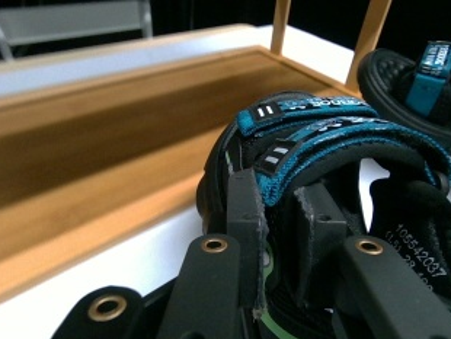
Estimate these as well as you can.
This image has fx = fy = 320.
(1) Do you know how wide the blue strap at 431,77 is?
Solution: I'd put it at 23mm.
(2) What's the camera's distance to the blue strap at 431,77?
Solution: Depth: 236mm.
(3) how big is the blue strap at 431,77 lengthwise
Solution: close to 57mm
